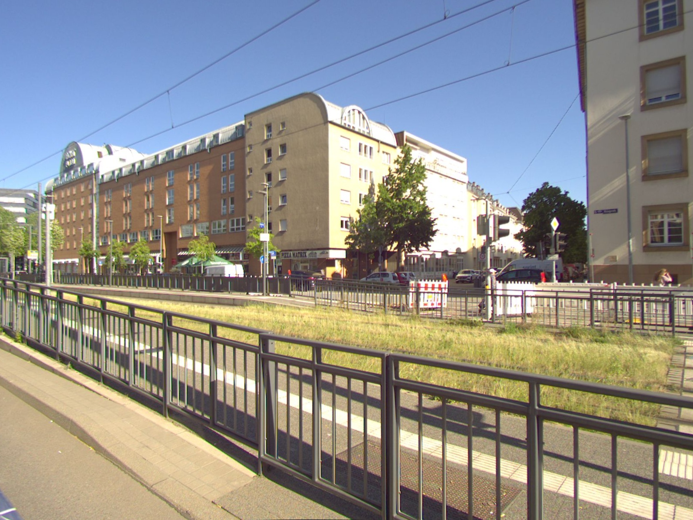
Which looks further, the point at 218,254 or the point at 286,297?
the point at 218,254

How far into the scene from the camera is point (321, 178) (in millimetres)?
43467

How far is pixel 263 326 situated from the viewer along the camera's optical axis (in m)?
11.1

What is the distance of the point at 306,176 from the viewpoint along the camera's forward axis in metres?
44.8

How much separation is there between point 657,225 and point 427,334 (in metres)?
20.9

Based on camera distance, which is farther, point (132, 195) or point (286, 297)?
point (132, 195)

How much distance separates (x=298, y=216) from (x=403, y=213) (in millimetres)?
11081

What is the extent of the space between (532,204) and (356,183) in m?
23.4

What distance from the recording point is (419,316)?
12.4 metres

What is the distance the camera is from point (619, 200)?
2135 cm

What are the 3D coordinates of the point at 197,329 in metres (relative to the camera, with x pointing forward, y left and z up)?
(10.76, 3.79, -1.71)

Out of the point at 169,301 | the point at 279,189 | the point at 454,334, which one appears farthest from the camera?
the point at 279,189

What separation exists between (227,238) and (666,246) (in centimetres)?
4472

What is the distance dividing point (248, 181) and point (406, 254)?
880 inches

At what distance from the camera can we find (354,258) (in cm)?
5232

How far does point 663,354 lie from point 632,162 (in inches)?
660

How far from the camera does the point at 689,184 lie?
65.1 feet

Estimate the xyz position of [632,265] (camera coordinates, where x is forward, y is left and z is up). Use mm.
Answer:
(20694, -12957, -256)

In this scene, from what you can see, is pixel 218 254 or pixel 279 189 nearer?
pixel 279 189

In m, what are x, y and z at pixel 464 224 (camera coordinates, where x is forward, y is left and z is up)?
(71.92, -19.04, 5.65)

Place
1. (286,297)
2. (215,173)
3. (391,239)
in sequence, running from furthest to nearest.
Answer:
(215,173), (391,239), (286,297)

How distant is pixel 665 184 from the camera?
20.3 meters

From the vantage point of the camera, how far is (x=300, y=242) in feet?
148
